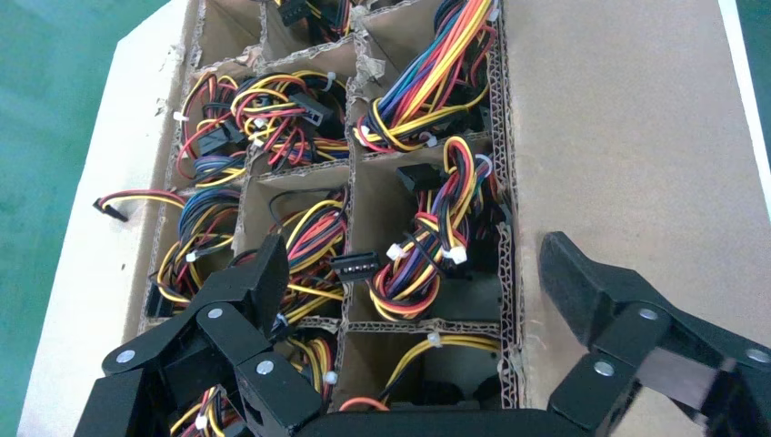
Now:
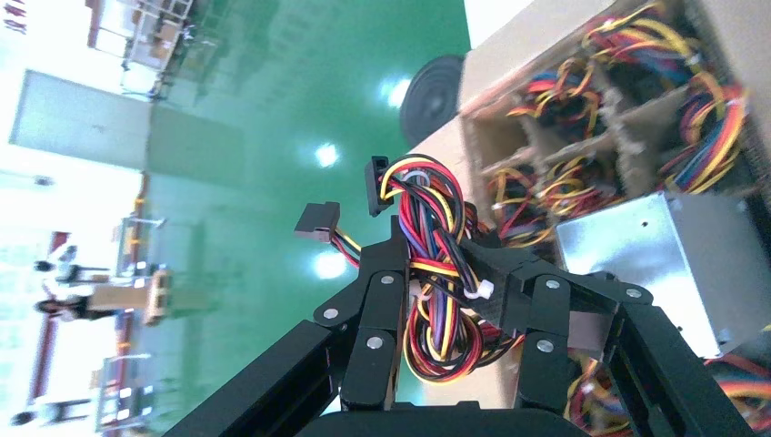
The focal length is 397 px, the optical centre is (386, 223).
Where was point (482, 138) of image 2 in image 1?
[216, 31]
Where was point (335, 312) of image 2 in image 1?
on the gripper
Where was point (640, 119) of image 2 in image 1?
[392, 31]
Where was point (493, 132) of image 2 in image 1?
[240, 31]
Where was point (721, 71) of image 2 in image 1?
out of view
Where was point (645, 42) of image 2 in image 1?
out of view
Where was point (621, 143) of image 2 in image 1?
[359, 56]
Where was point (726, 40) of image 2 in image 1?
out of view
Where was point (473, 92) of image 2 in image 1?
out of view
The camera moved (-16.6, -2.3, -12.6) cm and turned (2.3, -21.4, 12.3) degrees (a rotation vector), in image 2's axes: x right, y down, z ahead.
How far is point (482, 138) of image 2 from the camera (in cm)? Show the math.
In image 1: (216, 31)
Lens distortion: small
Corrected for the turn = (216, 31) rotated by (-2.3, 21.4, -12.3) degrees = (344, 88)
Disparity in x = 344 - 482 = -138 px
Pixels from centre = 344 - 386 = -42 px
Depth = (focal length × move right - pixels from centre × move ahead) / disparity = (397 × (-16.6) - (-42) × (-12.6)) / (-138) = (-6590.2 - 529.2) / (-138) = -7119.4 / (-138) = 51.6 cm
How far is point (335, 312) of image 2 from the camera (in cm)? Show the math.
In image 1: it moves with the camera, so can't triangulate
Estimated depth ≈ 11.3 cm
